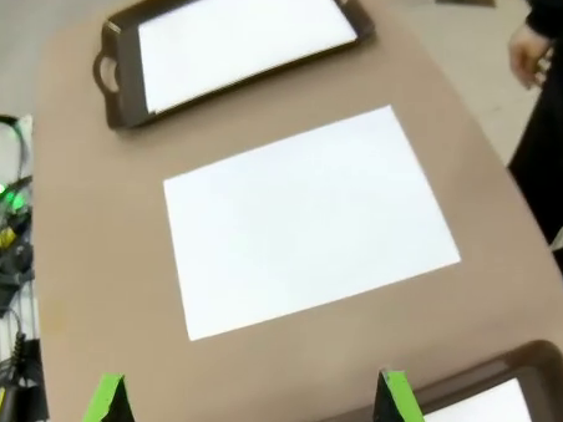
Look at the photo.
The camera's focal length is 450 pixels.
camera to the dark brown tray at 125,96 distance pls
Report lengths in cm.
around 56.7 centimetres
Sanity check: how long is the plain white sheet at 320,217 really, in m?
around 0.262 metres
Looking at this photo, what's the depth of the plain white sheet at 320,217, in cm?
around 42.6 centimetres
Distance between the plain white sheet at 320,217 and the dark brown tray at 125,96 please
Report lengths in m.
around 0.318 metres
